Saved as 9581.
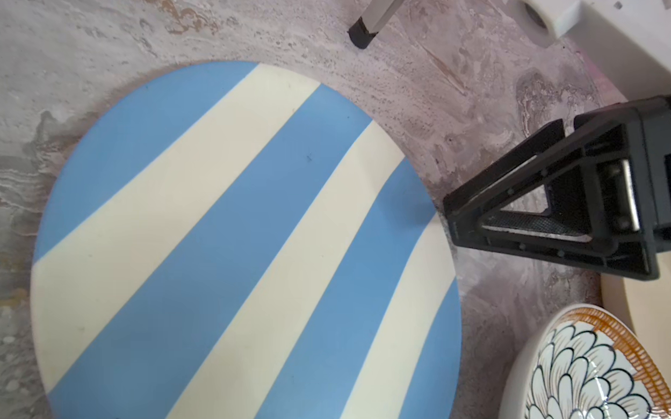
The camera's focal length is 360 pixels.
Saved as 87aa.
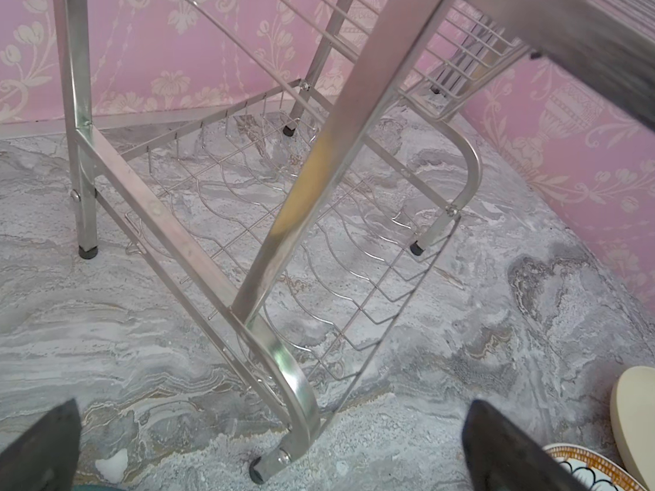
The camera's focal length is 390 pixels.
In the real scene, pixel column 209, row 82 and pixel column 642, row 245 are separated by 28 inches, point to point.
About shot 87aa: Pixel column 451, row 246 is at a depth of 22 inches.
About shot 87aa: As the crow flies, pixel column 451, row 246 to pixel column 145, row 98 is 18 inches.
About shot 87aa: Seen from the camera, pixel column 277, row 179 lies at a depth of 20 inches.
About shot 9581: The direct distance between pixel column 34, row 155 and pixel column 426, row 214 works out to 8 inches.
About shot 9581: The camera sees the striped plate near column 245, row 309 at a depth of 6 inches.
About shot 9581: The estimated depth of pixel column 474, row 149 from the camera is 12 inches.
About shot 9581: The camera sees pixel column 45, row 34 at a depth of 6 inches.
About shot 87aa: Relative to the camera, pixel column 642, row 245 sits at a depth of 28 inches.
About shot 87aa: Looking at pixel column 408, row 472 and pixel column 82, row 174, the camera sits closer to pixel column 82, row 174.
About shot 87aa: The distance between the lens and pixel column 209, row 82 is 20 inches.
